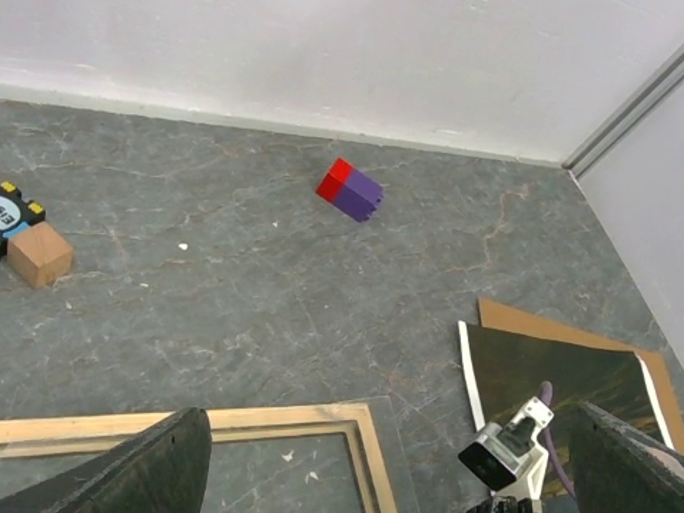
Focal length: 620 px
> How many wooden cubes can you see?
One
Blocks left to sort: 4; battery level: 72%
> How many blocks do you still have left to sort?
I have 4 blocks left to sort.
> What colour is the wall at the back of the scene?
White
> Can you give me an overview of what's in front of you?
I'm looking down at a grey, marble-patterned surface with pale walls behind it and to the right. A red and purple block sits near the back wall, and a wooden cube lies next to a black and yellow object on the left. Closer to me there is part of a light wooden frame, some dark and brown sheets on the right, and a small white device with a cable.
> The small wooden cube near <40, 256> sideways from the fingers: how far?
For the small wooden cube near <40, 256>: 24.5 centimeters left.
